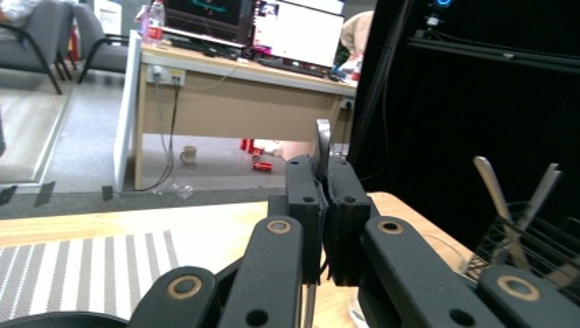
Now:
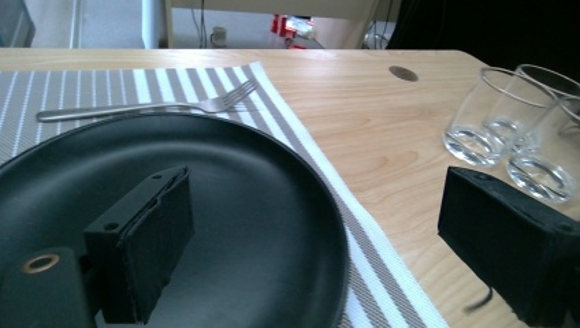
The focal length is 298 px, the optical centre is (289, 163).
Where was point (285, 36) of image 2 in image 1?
[252, 153]
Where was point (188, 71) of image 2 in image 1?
[105, 241]
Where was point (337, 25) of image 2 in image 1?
[300, 145]
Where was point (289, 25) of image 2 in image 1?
[257, 143]
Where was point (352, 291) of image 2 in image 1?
out of view
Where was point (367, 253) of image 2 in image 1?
out of view
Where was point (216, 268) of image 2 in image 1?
out of view
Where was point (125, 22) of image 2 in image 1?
[100, 140]
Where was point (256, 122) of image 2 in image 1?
hidden
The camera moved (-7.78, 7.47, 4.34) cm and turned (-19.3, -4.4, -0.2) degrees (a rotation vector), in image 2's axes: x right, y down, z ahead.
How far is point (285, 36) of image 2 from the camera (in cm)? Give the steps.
Same point in image 1: (252, 153)
Lens distortion: small
Corrected for the turn = (252, 153) rotated by (19.3, 4.4, 0.2) degrees = (274, 48)
Disparity in y = 48 - 36 = 12 px
Pixels from centre = 48 - 163 = -115 px
Depth = (focal length × move down - pixels from centre × move ahead) / disparity = (298 × 7.47 - (-115) × 4.34) / 12 = (2226.06 - (-499.1)) / 12 = 2725.16 / 12 = 227.1 cm
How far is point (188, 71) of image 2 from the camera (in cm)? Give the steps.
Same point in image 1: (105, 241)
Lens distortion: small
Corrected for the turn = (105, 241) rotated by (19.3, 4.4, 0.2) degrees = (140, 137)
Disparity in y = 137 - 71 = 66 px
Pixels from centre = 137 - 163 = -26 px
Depth = (focal length × move down - pixels from centre × move ahead) / disparity = (298 × 7.47 - (-26) × 4.34) / 66 = (2226.06 - (-112.84)) / 66 = 2338.9 / 66 = 35.4 cm
